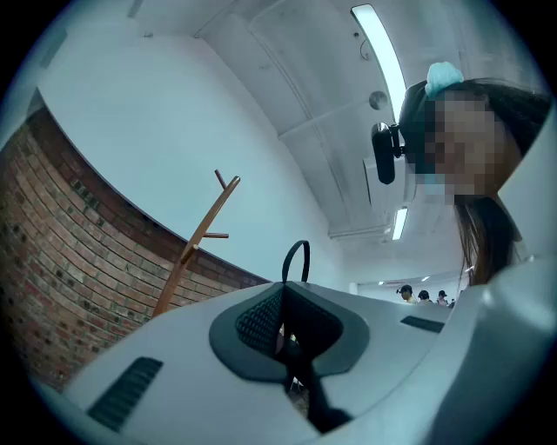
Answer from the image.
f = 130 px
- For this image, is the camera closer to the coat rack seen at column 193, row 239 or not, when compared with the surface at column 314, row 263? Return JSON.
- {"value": true}
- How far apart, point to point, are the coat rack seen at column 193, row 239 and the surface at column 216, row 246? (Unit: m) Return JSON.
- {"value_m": 0.444}
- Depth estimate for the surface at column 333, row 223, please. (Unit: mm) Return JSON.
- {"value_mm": 3085}
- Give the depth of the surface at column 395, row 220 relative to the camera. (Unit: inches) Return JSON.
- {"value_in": 85.4}
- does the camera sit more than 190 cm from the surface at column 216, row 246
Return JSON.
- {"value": false}
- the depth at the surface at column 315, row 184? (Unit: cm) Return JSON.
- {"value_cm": 229.5}
